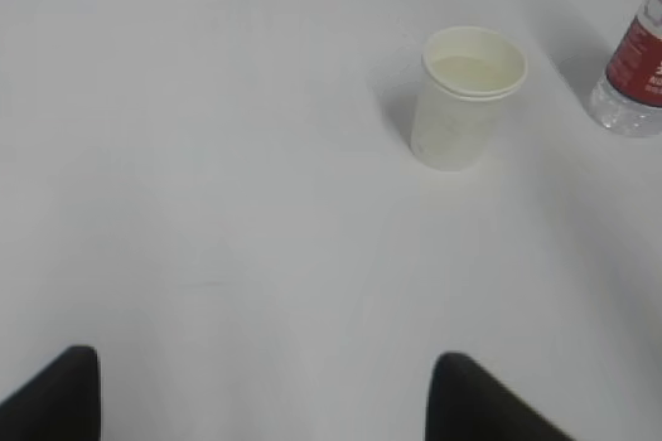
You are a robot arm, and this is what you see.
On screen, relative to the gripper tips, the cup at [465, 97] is higher.
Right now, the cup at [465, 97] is 312 millimetres from the gripper tips.
